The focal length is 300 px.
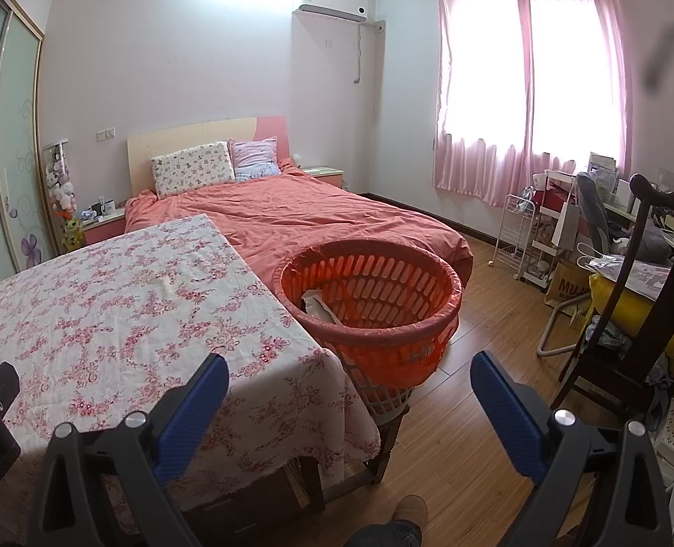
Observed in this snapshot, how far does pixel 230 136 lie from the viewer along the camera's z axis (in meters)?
2.341

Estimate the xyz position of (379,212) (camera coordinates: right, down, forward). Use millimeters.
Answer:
(225, -325, 1553)

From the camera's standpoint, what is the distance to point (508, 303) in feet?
5.327

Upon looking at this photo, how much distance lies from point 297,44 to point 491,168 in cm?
222.8

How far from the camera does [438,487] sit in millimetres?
726

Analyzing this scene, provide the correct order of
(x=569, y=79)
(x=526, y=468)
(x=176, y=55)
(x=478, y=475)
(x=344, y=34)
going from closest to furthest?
(x=526, y=468) → (x=478, y=475) → (x=569, y=79) → (x=176, y=55) → (x=344, y=34)

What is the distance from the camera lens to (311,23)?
229.3 centimetres

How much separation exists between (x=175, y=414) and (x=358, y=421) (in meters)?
0.300

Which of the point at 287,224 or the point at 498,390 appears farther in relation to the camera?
the point at 287,224

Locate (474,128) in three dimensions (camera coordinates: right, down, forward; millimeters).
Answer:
(1188, -1279, 2205)

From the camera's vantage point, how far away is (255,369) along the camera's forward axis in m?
0.261

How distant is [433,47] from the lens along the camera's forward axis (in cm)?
223.4

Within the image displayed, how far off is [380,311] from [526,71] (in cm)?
231.2

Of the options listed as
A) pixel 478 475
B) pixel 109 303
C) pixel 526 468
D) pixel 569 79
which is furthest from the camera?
pixel 569 79

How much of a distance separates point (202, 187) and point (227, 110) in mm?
813

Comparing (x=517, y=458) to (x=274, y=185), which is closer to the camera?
(x=517, y=458)

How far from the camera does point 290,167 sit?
2638mm

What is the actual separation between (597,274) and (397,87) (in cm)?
293.4

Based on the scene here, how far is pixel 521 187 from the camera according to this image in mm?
1970

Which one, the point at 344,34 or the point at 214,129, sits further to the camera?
the point at 344,34

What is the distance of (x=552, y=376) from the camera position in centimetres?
106.7

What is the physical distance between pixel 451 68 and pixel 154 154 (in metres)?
2.719

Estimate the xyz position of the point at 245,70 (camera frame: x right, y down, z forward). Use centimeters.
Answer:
(-86.9, -187.4, 221.6)
